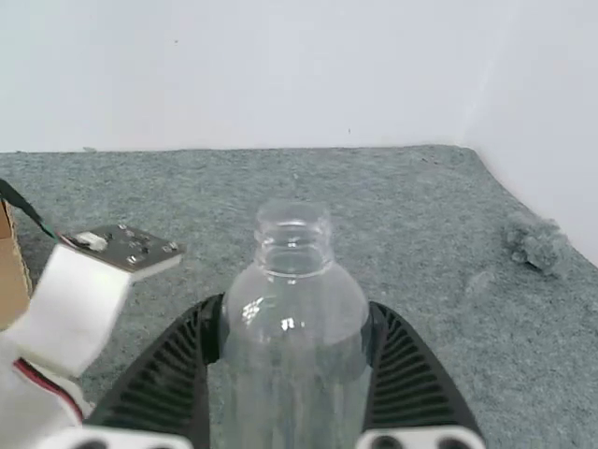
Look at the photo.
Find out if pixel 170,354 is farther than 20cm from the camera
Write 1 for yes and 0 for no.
0
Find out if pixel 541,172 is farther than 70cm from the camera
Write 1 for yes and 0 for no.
0
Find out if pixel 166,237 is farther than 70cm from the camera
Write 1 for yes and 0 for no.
0
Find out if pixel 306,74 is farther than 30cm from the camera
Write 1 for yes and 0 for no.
1
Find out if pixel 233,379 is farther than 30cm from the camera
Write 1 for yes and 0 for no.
0
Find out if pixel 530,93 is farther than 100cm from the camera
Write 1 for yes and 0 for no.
0
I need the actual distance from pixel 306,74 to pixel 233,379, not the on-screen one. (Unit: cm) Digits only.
46.7
